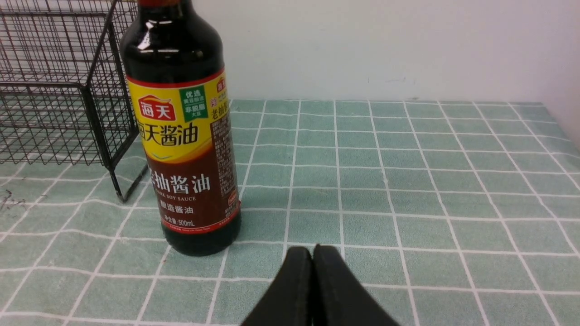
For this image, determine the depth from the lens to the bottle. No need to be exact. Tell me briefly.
Approximately 0.25 metres.
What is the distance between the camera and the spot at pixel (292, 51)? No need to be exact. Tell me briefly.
Roughly 0.54 metres.
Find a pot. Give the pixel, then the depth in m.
I don't see a pot.
